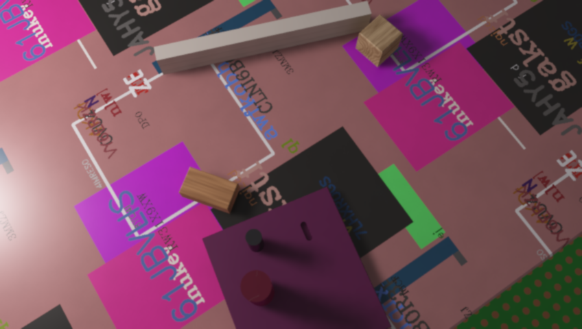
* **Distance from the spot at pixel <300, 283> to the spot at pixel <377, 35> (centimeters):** 19.9 centimeters
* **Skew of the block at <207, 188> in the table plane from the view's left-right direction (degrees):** 20 deg
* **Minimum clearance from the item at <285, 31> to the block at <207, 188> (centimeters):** 8.7 centimeters
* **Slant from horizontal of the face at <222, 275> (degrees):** 0 deg
